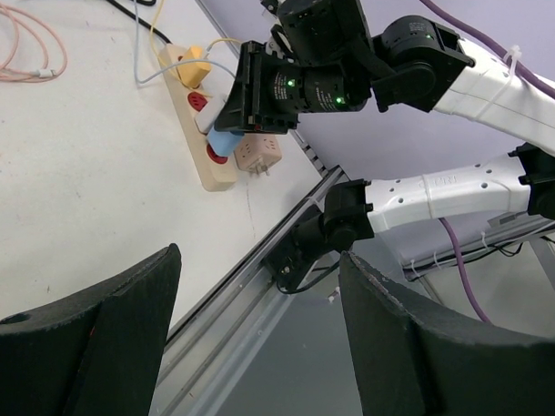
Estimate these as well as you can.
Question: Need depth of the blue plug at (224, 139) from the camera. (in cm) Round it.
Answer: It's about 49 centimetres away.

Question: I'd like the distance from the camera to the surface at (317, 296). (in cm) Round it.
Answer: Estimated at 59 centimetres.

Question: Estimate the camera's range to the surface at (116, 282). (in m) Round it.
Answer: It's about 0.10 metres away.

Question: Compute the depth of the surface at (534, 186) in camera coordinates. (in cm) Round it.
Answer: 41 centimetres from the camera.

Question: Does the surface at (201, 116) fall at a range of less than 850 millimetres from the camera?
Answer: yes

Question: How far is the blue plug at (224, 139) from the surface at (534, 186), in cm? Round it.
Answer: Just about 39 centimetres.

